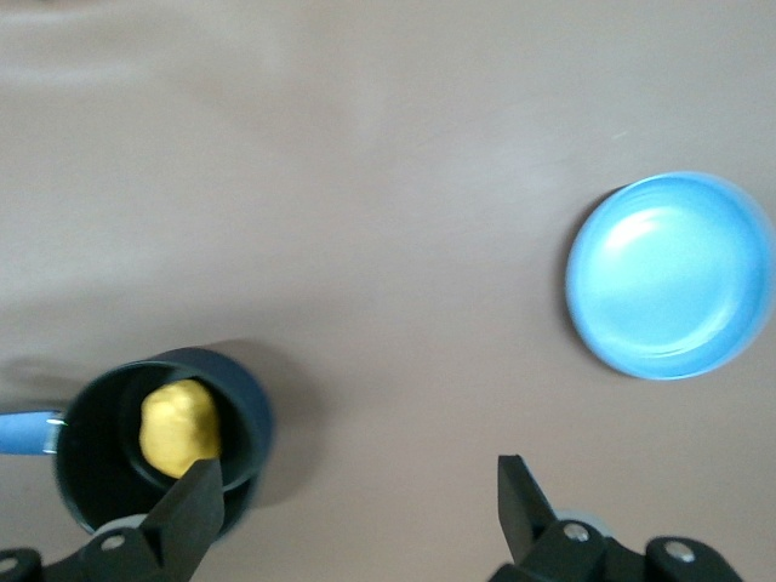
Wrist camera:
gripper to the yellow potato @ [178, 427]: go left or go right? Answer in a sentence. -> To grasp the yellow potato @ [178, 427], the jaws have to slide left.
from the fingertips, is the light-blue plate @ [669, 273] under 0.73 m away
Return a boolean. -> true
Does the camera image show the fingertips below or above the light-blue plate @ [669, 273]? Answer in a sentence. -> The fingertips appear below the light-blue plate @ [669, 273] in the camera image.
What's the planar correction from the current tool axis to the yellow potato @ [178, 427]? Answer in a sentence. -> Move the gripper 17.5 cm to the left and 8.9 cm down.
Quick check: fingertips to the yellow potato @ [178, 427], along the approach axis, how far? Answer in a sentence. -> For the fingertips to be even with the yellow potato @ [178, 427], the arm must advance 24.4 cm.
